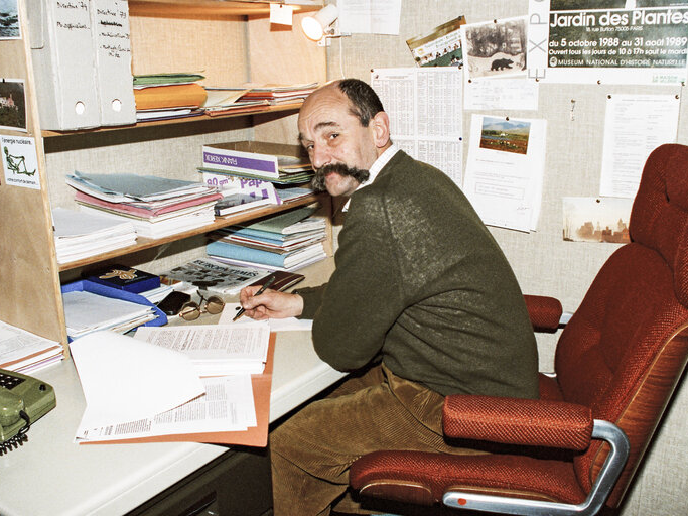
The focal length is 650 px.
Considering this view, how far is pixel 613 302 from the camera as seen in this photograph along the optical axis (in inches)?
57.5

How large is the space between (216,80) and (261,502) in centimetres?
140

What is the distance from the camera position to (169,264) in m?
2.15

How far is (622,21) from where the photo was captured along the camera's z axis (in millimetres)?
1709

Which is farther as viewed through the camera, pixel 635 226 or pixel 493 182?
pixel 493 182

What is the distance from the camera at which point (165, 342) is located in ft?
5.09

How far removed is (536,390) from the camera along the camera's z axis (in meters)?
1.52

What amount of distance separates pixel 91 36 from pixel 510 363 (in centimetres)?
117

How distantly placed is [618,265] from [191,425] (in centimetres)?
100

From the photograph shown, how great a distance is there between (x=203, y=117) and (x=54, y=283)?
0.59 metres

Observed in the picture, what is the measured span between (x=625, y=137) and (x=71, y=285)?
1.56m

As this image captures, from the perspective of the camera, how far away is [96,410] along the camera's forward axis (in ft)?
4.14

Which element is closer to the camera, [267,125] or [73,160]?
[73,160]

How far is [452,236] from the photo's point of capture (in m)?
1.47

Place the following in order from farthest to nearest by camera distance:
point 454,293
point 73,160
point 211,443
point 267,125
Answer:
point 267,125, point 73,160, point 454,293, point 211,443

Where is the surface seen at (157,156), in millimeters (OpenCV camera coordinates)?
(-592, -321, 2056)

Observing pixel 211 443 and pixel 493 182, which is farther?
pixel 493 182

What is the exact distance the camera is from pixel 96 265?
1.91m

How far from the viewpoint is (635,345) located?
4.10 ft

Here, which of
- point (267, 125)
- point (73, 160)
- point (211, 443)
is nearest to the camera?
point (211, 443)

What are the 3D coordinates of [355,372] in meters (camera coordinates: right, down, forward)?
(0.03, 0.30, 1.74)

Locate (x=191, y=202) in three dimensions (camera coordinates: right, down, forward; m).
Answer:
(-0.41, -0.15, 1.74)

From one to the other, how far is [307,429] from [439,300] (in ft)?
1.48
